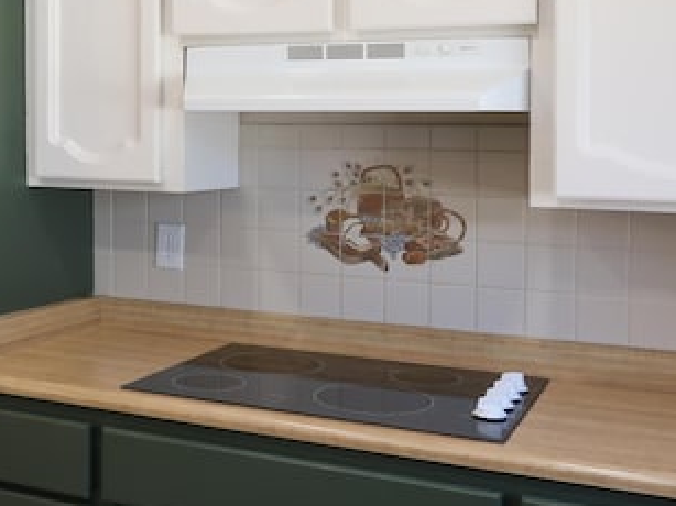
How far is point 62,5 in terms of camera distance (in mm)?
2579

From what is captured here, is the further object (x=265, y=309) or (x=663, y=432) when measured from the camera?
(x=265, y=309)

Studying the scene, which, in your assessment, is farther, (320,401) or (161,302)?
(161,302)

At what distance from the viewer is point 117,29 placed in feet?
8.28

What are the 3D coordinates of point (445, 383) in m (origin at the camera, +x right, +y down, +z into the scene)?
(0.23, 0.28, 2.41)

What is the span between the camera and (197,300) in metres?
2.88

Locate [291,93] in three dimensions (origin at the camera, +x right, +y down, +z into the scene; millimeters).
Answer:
(-99, -338, 2327)

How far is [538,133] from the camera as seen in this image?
2.21 m

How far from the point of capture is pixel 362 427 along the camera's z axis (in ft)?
6.62

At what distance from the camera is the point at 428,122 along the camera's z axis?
263 centimetres

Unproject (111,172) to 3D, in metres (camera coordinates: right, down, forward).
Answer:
(-0.54, -0.19, 2.56)

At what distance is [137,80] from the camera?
251 centimetres

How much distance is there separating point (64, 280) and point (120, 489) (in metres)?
0.84

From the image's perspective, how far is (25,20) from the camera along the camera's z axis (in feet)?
8.61

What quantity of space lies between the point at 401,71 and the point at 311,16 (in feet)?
0.79

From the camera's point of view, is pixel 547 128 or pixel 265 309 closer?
pixel 547 128

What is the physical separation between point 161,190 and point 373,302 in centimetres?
58

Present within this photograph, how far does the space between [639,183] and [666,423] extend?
452mm

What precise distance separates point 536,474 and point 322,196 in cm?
106

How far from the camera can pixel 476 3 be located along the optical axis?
7.23 feet

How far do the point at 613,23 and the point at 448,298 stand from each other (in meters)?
0.78
